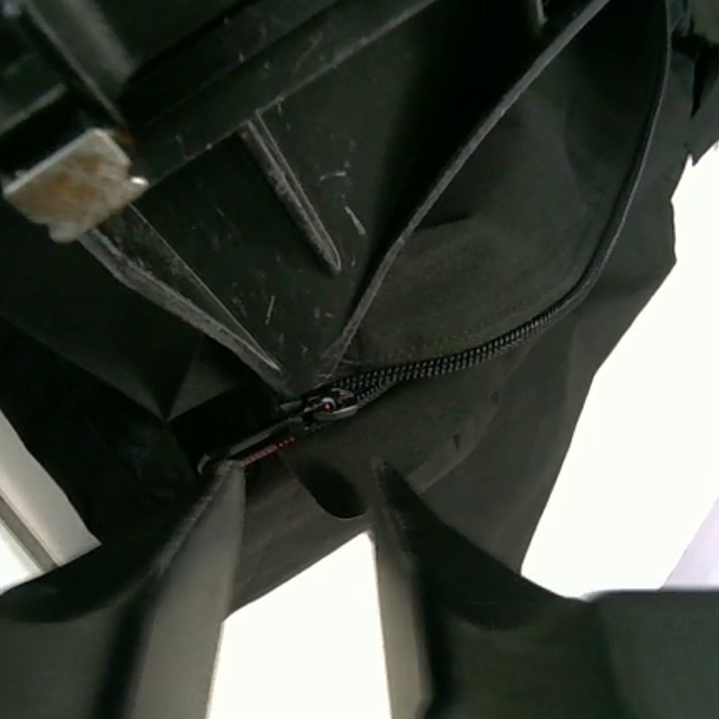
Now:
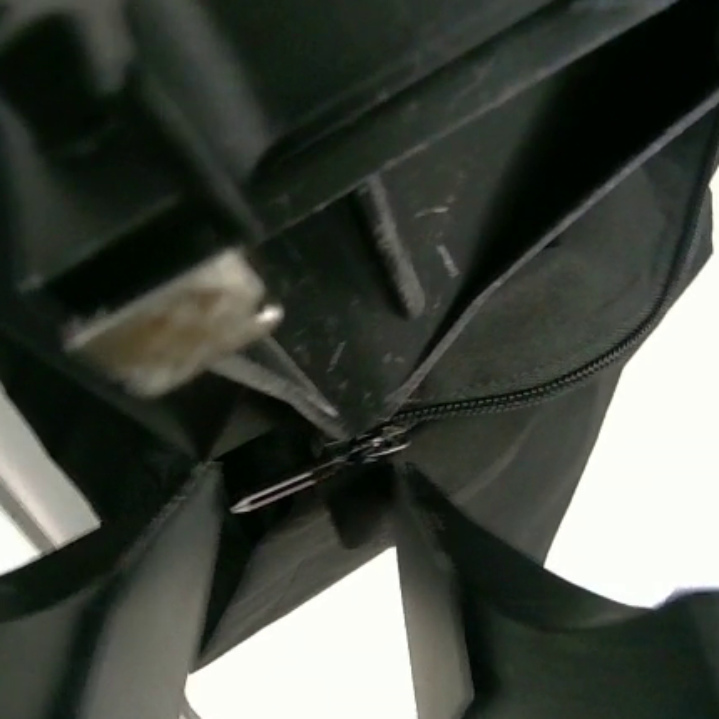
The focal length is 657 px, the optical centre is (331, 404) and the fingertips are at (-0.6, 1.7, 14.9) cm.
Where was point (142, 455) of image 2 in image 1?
[117, 447]
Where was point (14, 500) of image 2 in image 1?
out of view
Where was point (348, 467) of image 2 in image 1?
[306, 432]
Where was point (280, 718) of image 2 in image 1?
[262, 717]
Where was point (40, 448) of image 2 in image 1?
[21, 443]
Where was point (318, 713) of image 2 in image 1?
[300, 712]
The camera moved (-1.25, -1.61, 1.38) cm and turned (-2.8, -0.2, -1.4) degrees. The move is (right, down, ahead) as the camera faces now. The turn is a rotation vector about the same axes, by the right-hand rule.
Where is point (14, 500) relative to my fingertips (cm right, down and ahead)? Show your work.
Same point in image 1: out of view, so can't triangulate
Depth ≈ 23.3 cm
Right of the camera ≈ -11.4 cm
Down from the camera ≈ 3.4 cm
Offset = (right, down, depth) - fingertips = (-11.4, 3.4, 23.3) - (-0.6, 1.7, 14.9) = (-10.8, 1.7, 8.4) cm
Is that point where the fingertips would close? no
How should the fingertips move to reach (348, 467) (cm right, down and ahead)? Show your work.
Same point in image 1: (306, 432)
Lens distortion: small
With the camera's turn undone = (306, 432) rotated by (2.8, 0.2, 1.4) degrees = (308, 399)
Parallax in y = 399 - 467 = -68 px
Pixels from centre = 399 - 404 = -5 px
Depth = (focal length × move down - pixels from centre × move ahead) / parallax = (657 × (-1.61) - (-5) × 1.38) / (-68) = (-1057.77 - (-6.9)) / (-68) = -1050.87 / (-68) = 15.5 cm
Right of the camera = (x - centre x) × depth / focal length = (348 - 331) × 15.5 / 657 = 0.4 cm
Down from the camera = (y - centre y) × depth / focal length = (467 - 404) × 15.5 / 657 = 1.5 cm
Offset = (right, down, depth) - fingertips = (0.4, 1.5, 15.5) - (-0.6, 1.7, 14.9) = (1.0, -0.2, 0.6) cm
Is that point where the fingertips would close? yes
